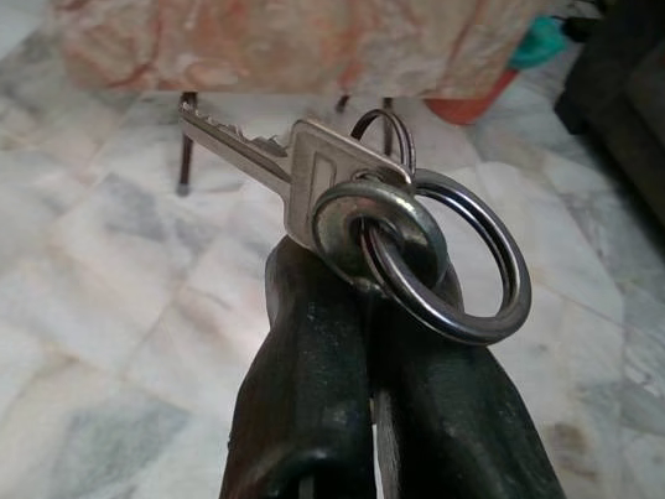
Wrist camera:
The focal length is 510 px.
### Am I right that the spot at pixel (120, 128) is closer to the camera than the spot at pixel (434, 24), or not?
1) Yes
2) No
2)

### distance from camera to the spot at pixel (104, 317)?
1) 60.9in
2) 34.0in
2)

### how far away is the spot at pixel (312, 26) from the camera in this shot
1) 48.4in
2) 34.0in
2)

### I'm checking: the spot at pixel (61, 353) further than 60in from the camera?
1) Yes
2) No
2)

